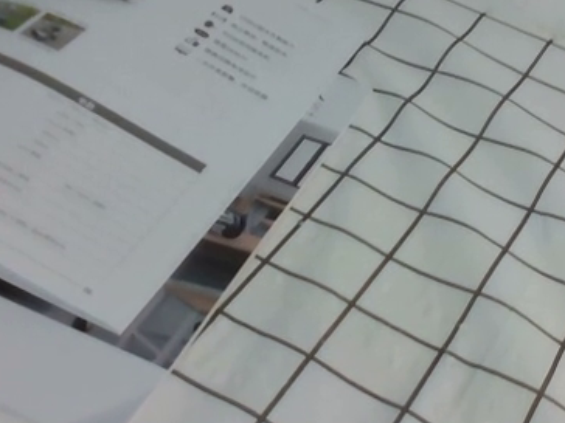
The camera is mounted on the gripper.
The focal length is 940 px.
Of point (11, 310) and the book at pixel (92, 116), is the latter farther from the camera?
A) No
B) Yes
B
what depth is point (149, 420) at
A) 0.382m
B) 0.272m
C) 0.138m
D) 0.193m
A
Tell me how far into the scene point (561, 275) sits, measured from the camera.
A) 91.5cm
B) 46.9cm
B
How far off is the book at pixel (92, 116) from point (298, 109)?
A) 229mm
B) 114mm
B
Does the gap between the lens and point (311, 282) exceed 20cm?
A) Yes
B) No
A
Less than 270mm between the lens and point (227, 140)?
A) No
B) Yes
A
